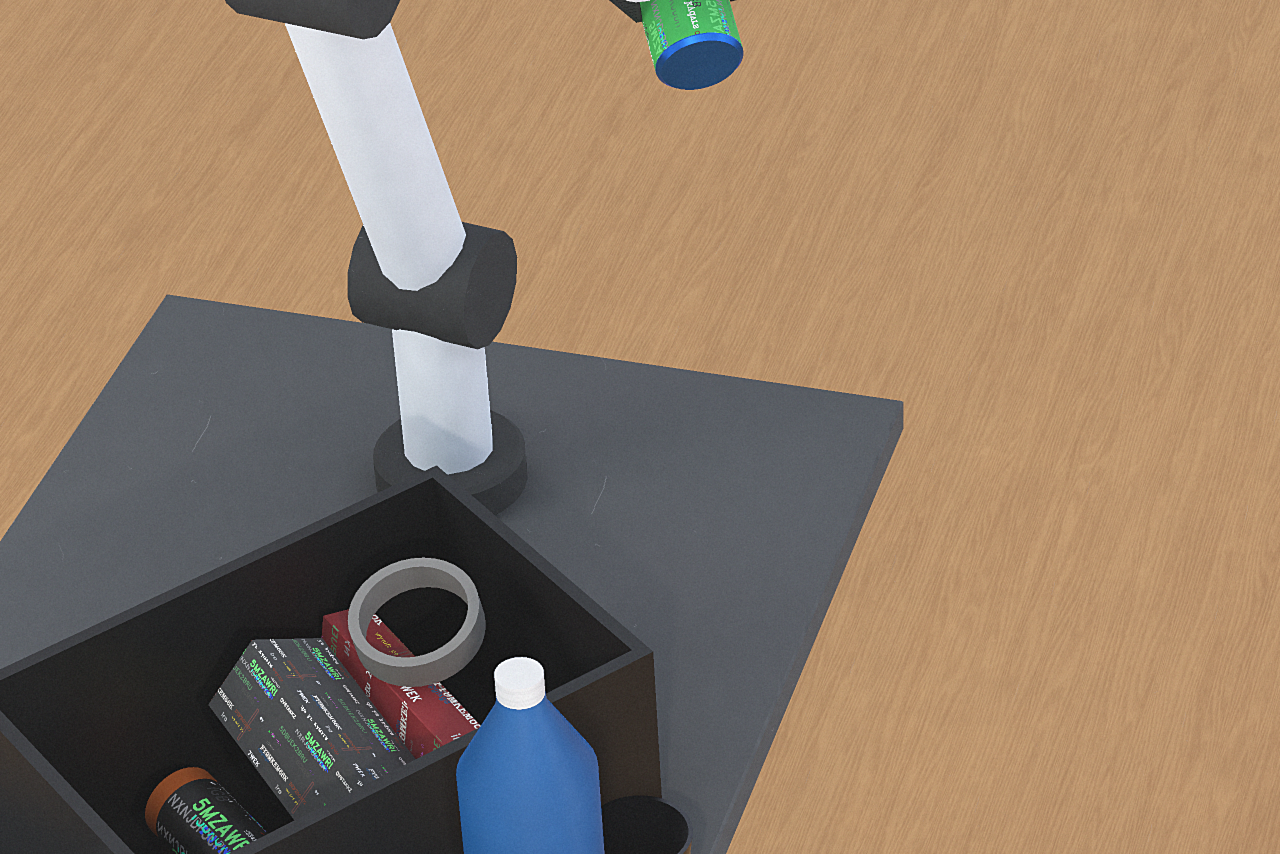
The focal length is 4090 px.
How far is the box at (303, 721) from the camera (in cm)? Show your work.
True size ≈ 9.0 cm
Edge pixels: (251, 761), (356, 682)
Size in the image = sqrt((356 - 251)^2 + (761 - 682)^2) = 131 px
Distance from the camera = focal length * true size / size in the image = 4090 * 9.0 / 131 = 281.0 cm
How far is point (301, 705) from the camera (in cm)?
273.3
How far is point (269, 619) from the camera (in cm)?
284.0
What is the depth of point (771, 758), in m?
4.184
